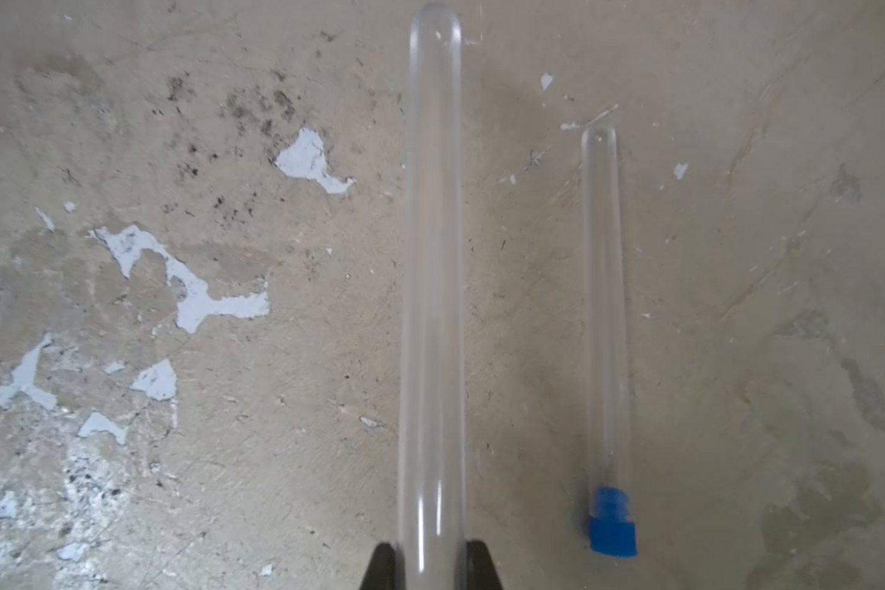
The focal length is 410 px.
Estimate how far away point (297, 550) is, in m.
0.147
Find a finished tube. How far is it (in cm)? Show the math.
Pixel: (606, 326)
Endpoints: (596, 117), (612, 556)
Apparent size = √((612 - 596)² + (556 - 117)²) = 439 px
True size ≈ 16.9 cm
Distance from the camera = focal length · true size / apparent size = 410 · 16.9 / 439 = 15.8 cm
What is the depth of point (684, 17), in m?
0.196
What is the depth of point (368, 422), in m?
0.155
